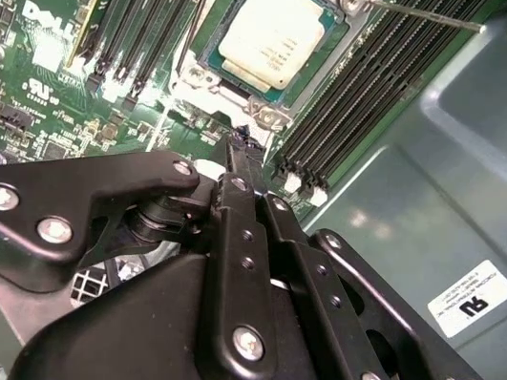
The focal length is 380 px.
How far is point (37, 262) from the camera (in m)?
0.07
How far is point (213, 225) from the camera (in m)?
0.10
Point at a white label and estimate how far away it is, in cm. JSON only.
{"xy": [482, 289], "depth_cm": 13.9}
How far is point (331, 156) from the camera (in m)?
0.23
